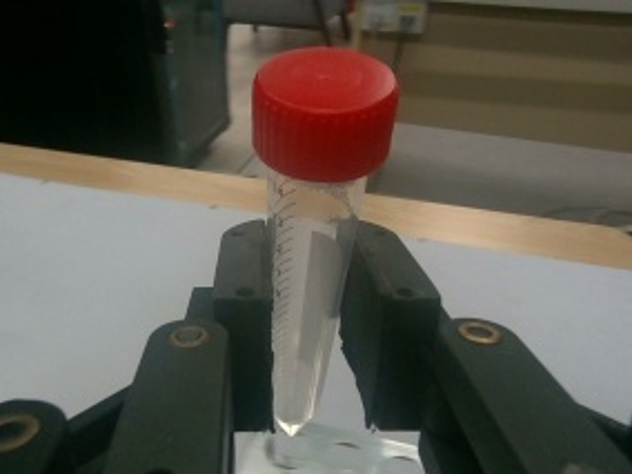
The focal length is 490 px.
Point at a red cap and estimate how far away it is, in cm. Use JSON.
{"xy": [326, 92], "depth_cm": 6.4}
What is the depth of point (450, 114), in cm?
143.6
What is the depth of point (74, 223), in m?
0.462
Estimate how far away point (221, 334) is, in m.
0.073
